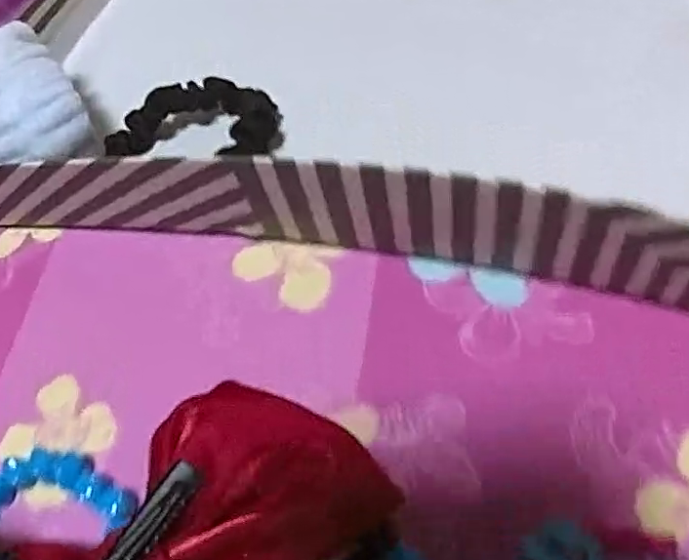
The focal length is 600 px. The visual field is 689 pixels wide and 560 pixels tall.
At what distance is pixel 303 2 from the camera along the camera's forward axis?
26.1 cm

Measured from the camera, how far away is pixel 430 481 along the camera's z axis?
137mm

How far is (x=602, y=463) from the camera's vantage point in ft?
0.439

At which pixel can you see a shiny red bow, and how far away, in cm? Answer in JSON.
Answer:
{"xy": [249, 509], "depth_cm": 11.0}

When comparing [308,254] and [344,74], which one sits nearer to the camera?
[308,254]

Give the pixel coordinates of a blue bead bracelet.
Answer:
(42, 470)

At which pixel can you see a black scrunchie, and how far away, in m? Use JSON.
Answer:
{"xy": [200, 101], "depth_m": 0.210}

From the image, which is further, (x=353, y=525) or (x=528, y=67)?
(x=528, y=67)

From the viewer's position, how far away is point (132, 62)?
10.08 inches

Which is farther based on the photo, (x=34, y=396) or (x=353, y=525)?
(x=34, y=396)

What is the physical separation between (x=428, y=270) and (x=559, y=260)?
0.125ft

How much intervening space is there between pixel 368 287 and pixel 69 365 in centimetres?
9.4

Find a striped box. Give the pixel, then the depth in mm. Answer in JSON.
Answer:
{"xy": [393, 208], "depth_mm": 154}

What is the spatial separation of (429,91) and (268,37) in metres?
0.080

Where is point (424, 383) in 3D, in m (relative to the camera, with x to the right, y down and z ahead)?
(0.021, 0.026, 0.151)

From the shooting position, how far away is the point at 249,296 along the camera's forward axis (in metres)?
0.174

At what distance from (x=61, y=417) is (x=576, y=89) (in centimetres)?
21.2

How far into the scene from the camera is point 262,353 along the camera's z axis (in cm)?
16.2

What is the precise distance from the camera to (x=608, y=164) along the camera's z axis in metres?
0.185

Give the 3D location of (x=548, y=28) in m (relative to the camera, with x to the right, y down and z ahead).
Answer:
(0.092, -0.108, 0.229)

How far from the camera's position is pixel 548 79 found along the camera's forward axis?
0.690ft
